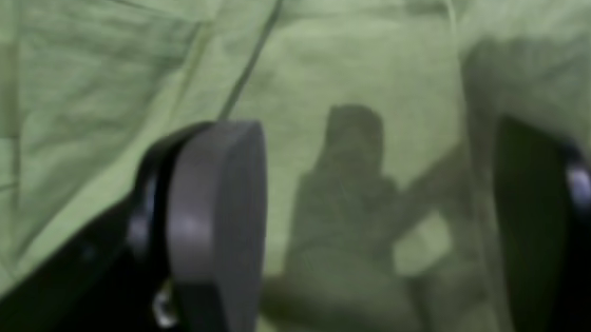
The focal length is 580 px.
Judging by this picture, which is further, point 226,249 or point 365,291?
point 365,291

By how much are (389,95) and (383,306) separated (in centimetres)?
7.4

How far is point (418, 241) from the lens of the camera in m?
0.199

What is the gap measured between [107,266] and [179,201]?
0.52 inches

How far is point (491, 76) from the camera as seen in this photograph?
0.639ft

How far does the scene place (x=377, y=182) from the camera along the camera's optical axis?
0.202 metres

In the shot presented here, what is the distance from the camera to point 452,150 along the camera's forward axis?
0.643 feet

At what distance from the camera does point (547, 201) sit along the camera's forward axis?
86 millimetres

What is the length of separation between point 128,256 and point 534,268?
0.204 feet

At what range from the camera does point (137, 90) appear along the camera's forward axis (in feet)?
0.740

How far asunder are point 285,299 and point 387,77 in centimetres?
8.7

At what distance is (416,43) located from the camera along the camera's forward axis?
199mm

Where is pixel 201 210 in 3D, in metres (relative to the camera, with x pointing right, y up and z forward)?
(-0.013, -0.006, 0.085)

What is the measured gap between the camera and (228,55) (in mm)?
211

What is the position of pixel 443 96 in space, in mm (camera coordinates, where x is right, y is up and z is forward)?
(52, 24, 197)

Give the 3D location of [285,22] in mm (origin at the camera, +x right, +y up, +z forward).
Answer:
(-3, 50, 207)

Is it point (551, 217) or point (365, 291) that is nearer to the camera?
point (551, 217)

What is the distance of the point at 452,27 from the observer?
0.648 ft

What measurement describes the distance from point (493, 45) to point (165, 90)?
120 mm

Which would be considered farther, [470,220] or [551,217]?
[470,220]

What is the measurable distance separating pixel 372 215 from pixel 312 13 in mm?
74
